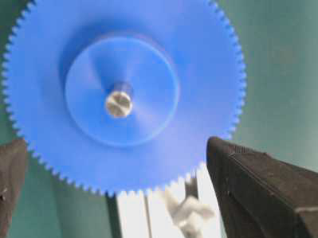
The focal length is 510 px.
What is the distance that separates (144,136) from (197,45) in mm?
53

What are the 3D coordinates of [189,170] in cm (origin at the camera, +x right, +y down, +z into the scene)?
(1.7, 2.8, 27.7)

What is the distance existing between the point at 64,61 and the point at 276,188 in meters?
0.17

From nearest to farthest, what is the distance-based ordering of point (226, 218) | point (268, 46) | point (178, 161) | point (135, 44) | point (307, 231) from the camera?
point (307, 231) < point (226, 218) < point (135, 44) < point (178, 161) < point (268, 46)

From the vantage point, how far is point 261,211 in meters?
0.11

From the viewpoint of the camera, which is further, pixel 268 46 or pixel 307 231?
pixel 268 46

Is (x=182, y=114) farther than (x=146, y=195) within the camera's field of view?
No

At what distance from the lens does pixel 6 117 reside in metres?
0.32

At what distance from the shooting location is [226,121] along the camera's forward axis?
0.27m

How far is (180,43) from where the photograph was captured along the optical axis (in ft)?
0.83

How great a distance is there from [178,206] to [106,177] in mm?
54

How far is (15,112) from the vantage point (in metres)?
0.27

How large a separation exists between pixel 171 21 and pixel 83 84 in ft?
0.17

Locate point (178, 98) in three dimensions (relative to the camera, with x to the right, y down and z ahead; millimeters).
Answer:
(10, -11, 261)

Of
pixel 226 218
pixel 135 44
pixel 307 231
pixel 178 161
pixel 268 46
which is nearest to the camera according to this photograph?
pixel 307 231

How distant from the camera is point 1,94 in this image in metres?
0.32

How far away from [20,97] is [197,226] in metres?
0.13

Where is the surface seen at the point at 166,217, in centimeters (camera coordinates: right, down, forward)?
(0.4, 6.1, 31.4)

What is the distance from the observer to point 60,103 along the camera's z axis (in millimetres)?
264

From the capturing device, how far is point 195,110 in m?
0.26

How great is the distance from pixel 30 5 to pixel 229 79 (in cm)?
10.6

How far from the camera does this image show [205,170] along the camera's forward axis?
30.2 centimetres

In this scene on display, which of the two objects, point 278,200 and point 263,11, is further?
point 263,11
